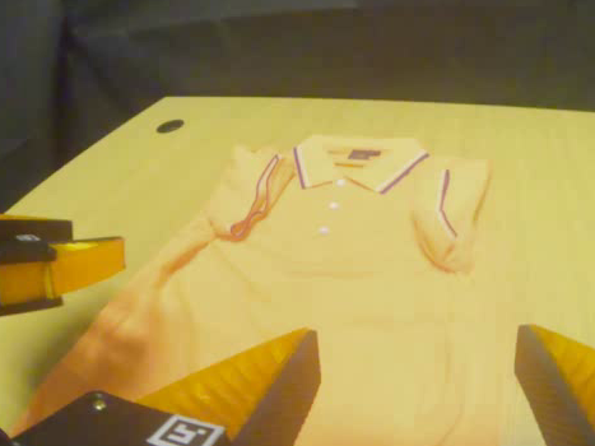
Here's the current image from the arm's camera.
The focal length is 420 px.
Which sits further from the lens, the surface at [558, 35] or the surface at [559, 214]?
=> Probably the surface at [558, 35].
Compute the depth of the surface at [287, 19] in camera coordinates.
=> Depth: 26.2 in.
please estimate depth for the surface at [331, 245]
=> 15.9 in from the camera.
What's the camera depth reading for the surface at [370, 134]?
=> About 23.3 in.
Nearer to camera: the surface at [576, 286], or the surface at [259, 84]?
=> the surface at [576, 286]
